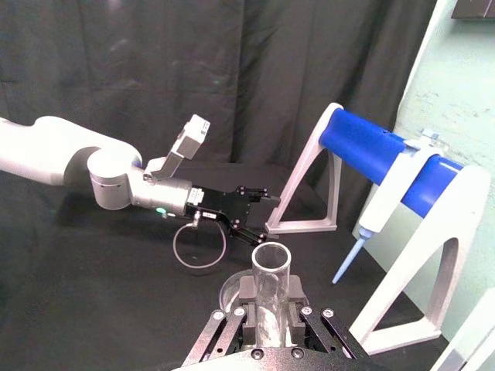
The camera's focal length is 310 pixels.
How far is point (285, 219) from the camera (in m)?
0.703
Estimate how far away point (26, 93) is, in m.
0.756
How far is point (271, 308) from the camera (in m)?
0.153
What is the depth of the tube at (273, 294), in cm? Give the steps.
Physical span ≈ 1.6 cm
Opposite edges: (256, 294), (288, 294)
Span in the image = 288 − 256 = 32 px
Depth = focal length × physical span ÷ span in the image = 310 × 1.6 ÷ 32 = 15.5 cm
